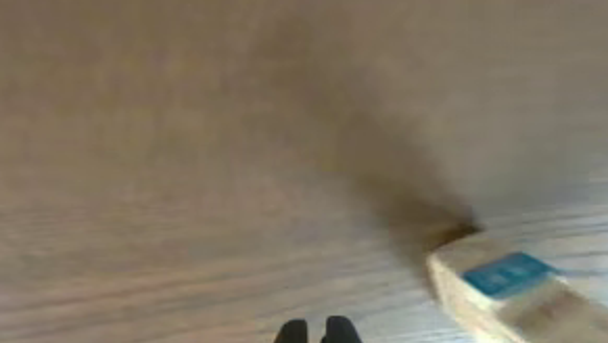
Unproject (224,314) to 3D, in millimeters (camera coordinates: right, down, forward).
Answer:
(-33, 59, 292)

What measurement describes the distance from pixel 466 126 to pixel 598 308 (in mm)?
101

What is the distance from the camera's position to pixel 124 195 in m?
0.27

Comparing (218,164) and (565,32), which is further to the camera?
(565,32)

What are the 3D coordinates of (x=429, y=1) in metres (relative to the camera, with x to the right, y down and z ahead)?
(0.054, -0.074, 0.288)

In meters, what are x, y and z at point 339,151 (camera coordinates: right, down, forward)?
(0.015, -0.009, 0.291)

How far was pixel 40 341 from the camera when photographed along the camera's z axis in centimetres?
27.7

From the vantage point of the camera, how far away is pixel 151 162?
274mm

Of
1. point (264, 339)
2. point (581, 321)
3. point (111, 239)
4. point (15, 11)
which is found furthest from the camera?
point (264, 339)

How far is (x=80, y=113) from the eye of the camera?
0.870 feet

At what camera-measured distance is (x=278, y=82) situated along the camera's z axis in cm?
28.0

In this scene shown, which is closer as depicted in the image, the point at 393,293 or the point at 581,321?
the point at 581,321

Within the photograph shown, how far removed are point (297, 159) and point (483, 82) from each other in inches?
3.58

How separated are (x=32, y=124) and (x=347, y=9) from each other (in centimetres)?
13.4

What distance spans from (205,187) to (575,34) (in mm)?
182

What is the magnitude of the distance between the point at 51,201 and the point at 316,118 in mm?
111

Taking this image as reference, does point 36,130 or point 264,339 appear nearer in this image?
point 36,130

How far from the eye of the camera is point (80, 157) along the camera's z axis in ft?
0.88

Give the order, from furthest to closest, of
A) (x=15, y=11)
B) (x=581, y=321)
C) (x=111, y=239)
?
(x=111, y=239) → (x=15, y=11) → (x=581, y=321)

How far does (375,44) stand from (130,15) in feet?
0.33

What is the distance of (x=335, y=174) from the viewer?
0.29 metres

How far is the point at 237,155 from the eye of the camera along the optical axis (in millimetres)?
281

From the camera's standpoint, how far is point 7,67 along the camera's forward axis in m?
0.26
